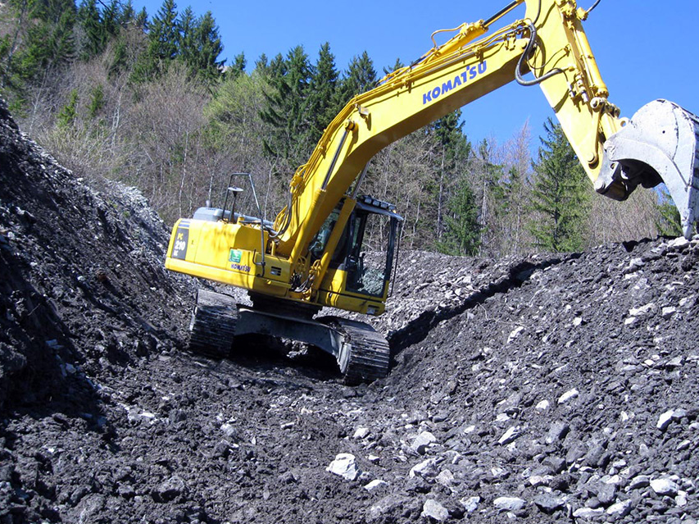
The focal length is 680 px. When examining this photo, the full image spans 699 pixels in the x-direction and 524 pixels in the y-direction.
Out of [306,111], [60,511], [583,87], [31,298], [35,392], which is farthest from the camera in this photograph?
[306,111]

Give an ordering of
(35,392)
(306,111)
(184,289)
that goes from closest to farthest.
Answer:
(35,392), (184,289), (306,111)

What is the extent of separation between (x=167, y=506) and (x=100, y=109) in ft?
126

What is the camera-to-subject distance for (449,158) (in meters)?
35.0

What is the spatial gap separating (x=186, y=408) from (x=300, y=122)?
29744mm

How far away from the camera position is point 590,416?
5329mm

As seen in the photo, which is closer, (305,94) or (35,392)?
(35,392)

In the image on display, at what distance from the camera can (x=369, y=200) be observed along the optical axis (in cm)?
943

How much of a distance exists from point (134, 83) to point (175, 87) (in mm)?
6468

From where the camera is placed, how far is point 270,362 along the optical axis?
9.55 metres

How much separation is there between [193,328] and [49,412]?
152 inches

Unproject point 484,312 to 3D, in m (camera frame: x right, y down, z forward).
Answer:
(1.78, 0.66, 8.87)

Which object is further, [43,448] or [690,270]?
[690,270]

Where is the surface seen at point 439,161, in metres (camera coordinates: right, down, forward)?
(4.60, -5.14, 34.63)

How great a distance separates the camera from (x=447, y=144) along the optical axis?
34.8 metres

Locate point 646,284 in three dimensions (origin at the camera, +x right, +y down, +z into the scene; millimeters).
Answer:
(2985, 230, 6744)

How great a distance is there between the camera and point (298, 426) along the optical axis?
649 cm

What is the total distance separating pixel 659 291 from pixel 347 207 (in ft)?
13.8

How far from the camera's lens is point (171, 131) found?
34210mm

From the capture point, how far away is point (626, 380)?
215 inches

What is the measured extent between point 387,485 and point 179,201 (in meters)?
26.9

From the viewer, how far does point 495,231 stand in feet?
114

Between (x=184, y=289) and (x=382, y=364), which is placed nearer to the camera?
(x=382, y=364)
